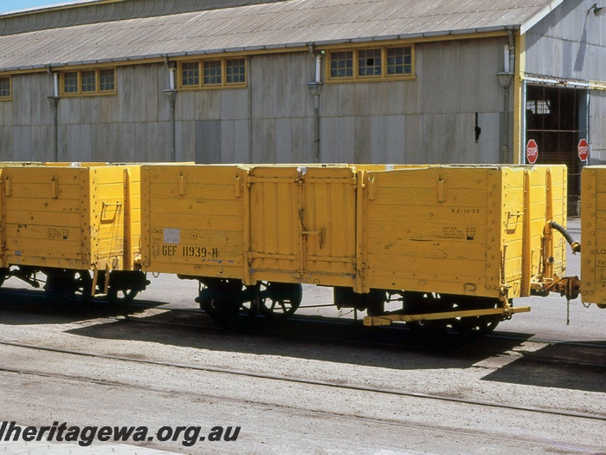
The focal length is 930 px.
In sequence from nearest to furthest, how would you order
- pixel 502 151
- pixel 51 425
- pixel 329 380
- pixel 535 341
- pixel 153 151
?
pixel 51 425 → pixel 329 380 → pixel 535 341 → pixel 502 151 → pixel 153 151

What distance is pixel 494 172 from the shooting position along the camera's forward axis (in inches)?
451

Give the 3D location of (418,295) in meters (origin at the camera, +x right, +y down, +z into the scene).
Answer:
(1.56, 0.92, 12.60)

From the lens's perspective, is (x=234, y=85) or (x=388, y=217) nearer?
(x=388, y=217)

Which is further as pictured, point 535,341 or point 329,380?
point 535,341

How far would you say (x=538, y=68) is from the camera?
90.5 ft

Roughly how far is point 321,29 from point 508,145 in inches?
295

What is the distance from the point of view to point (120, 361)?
1201 centimetres

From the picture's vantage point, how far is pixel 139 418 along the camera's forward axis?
9.22 m

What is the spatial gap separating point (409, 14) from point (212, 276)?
1737 cm

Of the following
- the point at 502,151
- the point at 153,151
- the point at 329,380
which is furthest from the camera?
the point at 153,151

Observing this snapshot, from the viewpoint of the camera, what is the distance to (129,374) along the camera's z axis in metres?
11.2

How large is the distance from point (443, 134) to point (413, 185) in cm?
1541

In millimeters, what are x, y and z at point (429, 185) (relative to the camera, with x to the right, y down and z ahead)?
(1621, -542, 11926)

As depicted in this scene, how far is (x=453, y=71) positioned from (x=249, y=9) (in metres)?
12.9

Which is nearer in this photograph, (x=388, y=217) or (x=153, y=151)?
(x=388, y=217)

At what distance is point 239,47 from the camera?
3057 centimetres

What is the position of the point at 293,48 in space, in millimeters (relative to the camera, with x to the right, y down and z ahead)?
(-285, -5591, 29234)

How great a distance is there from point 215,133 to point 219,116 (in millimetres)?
613

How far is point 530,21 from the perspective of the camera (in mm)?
25815

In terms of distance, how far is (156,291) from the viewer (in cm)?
1848

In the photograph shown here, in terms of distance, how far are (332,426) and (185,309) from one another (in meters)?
7.69

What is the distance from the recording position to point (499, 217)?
37.6ft
